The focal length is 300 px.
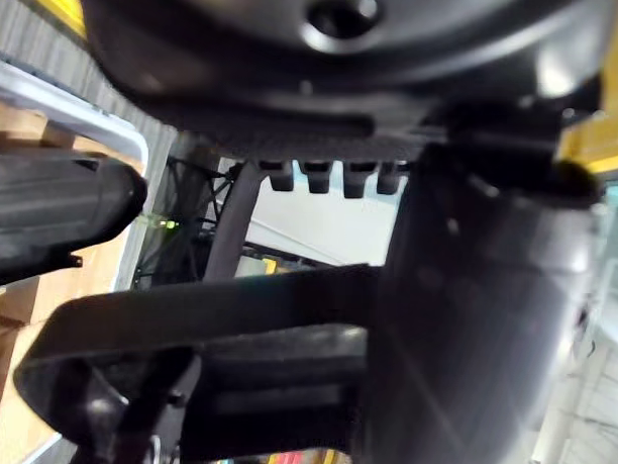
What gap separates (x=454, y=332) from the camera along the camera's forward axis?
0.166 feet

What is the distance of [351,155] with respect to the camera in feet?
0.219

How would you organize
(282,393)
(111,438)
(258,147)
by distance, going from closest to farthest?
(258,147), (111,438), (282,393)

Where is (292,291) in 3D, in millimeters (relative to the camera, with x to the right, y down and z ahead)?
(-6, 24, 118)

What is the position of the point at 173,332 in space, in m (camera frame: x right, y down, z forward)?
(-0.052, 0.039, 0.118)

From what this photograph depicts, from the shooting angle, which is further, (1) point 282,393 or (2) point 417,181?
(1) point 282,393

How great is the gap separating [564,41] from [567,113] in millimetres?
11

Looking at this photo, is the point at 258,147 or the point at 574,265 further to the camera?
the point at 258,147

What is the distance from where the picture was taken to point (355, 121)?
0.161ft

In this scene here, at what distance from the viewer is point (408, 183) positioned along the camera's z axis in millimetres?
61

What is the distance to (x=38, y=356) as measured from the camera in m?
0.120

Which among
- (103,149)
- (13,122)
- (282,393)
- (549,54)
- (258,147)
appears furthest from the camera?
(103,149)

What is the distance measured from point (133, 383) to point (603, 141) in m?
0.511

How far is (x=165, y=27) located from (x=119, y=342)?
0.115 meters

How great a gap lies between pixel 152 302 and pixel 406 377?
105 mm

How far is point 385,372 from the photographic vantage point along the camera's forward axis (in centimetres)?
6.3

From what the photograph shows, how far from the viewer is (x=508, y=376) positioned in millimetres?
49

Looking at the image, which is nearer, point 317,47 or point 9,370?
point 317,47

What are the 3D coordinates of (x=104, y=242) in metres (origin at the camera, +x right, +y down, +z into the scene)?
(-0.302, 0.016, 0.469)

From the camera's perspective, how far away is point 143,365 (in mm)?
125

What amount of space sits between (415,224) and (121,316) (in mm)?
121

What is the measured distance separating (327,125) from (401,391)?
0.176 feet

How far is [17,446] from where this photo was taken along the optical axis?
41.1 centimetres
